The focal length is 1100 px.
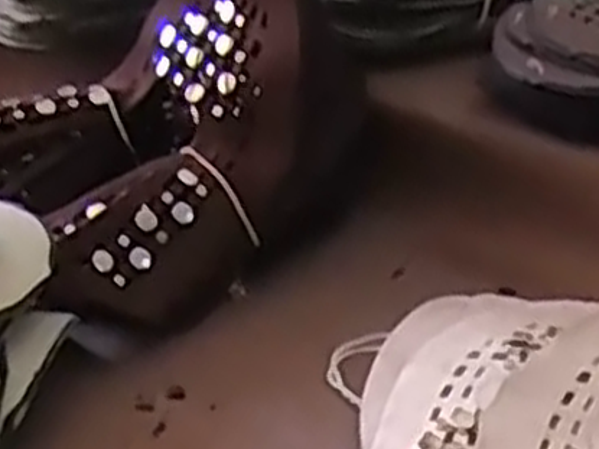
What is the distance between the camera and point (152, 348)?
0.589 metres

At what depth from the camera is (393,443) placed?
0.499 m

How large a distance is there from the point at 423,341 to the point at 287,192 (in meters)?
0.134

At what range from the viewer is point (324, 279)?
65.0cm

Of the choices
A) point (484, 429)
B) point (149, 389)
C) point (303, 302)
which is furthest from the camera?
point (303, 302)

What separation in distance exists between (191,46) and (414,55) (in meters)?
0.168

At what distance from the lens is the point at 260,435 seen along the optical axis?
526 millimetres

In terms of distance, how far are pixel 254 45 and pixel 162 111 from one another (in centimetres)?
8.5

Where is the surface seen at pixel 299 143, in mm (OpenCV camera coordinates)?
(0, -47, 640)

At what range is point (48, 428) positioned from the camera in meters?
0.521

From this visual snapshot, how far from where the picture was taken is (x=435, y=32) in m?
0.747

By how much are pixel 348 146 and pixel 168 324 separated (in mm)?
163

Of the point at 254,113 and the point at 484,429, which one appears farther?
the point at 254,113

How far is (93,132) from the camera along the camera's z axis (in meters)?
0.687

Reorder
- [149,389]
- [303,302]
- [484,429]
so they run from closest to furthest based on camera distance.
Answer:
[484,429], [149,389], [303,302]

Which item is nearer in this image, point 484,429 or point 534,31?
point 484,429

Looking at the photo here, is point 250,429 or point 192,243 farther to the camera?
point 192,243

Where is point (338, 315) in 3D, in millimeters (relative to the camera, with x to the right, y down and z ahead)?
(22, 51, 622)

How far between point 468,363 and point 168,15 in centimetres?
28.9

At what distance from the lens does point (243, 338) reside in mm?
601

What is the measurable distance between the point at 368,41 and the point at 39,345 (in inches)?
12.71

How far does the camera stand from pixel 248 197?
63.1cm

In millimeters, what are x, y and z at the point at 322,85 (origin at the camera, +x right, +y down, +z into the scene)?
(13, -81, 652)
